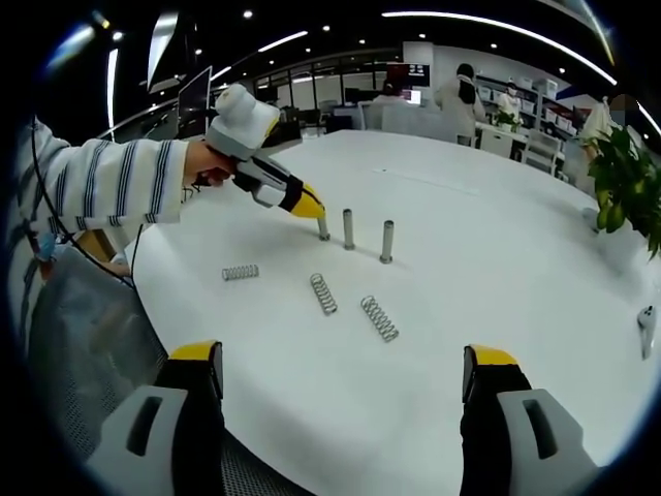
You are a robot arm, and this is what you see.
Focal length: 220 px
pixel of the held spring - Not found
